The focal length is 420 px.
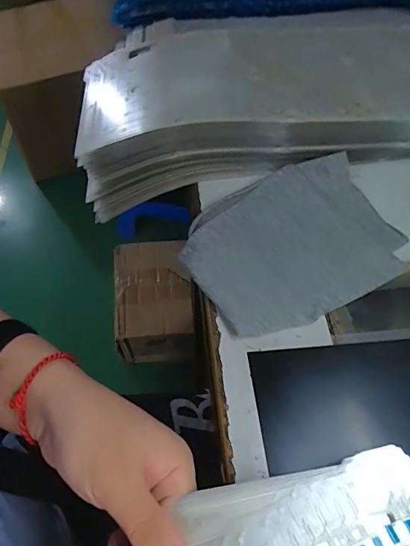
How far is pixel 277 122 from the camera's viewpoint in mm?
356

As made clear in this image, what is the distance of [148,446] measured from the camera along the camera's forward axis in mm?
236

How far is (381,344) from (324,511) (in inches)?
5.01

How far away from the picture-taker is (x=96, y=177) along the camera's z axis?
38.8 cm

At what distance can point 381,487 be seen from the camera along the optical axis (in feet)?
0.768

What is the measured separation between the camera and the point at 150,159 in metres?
0.373

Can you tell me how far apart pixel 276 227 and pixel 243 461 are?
0.183 metres

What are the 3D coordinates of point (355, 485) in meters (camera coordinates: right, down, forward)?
(0.081, 0.116, 0.234)

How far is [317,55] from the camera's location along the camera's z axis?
1.308 feet

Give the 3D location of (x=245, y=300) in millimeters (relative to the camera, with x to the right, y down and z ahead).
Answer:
(28, 21, 315)

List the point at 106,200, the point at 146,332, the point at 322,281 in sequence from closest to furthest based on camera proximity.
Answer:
the point at 322,281, the point at 106,200, the point at 146,332

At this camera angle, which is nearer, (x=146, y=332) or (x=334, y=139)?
(x=334, y=139)

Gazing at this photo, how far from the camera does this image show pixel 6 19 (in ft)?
4.004

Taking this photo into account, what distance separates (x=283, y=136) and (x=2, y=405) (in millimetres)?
300

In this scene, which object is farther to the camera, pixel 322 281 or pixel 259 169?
pixel 259 169

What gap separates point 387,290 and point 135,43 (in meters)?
0.324

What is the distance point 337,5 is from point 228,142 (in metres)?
0.292

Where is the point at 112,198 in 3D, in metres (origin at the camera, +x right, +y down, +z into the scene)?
(-0.090, -0.072, 0.403)

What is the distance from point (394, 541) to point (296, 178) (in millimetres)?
271

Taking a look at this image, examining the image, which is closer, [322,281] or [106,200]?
[322,281]

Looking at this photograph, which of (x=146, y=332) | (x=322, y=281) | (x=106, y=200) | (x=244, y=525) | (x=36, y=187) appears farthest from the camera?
(x=36, y=187)

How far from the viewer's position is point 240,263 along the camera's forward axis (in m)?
0.333

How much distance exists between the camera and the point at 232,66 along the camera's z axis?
1.264 feet
